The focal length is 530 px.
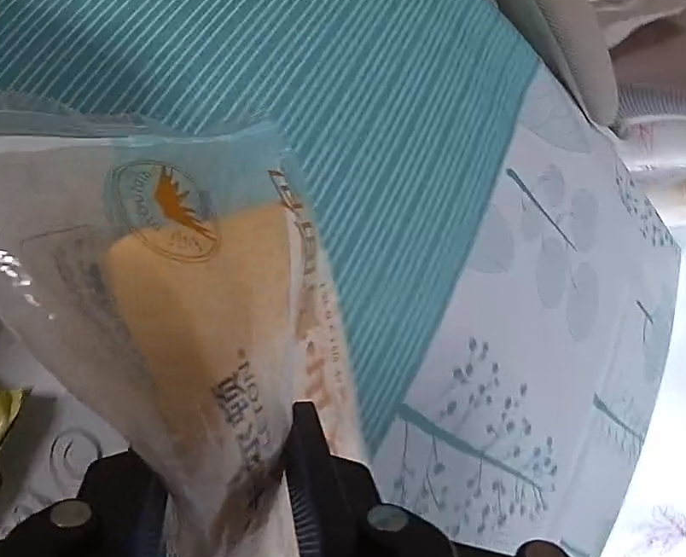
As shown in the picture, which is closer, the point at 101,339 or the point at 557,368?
the point at 101,339

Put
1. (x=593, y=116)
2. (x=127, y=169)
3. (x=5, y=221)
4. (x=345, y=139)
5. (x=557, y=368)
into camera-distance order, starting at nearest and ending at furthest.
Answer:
(x=5, y=221) < (x=127, y=169) < (x=345, y=139) < (x=557, y=368) < (x=593, y=116)

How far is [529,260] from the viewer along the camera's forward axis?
0.250 meters

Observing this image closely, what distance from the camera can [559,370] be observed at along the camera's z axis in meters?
0.259

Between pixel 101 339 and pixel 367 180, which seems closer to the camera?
pixel 101 339

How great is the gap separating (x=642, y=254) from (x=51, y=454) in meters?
0.355

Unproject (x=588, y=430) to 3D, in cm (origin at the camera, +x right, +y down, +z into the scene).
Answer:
(14.7, 8.5, 27.5)

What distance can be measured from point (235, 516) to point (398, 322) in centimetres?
11.9

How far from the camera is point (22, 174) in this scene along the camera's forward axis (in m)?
0.074

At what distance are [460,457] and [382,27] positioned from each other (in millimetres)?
191

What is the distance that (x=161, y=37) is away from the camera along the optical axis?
0.164 meters

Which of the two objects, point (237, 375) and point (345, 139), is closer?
point (237, 375)

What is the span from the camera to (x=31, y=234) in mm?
73

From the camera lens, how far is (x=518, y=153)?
0.832ft

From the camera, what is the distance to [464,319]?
8.82 inches

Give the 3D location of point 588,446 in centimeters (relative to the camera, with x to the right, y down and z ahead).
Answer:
(14.9, 9.5, 27.5)

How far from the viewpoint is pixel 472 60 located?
0.800 ft

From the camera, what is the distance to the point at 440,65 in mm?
231

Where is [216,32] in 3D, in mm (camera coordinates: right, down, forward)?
(-43, -91, 175)

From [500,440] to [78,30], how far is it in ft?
0.803

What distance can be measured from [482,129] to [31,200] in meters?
0.213

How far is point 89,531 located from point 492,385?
19.7 centimetres

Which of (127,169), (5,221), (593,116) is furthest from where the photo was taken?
(593,116)
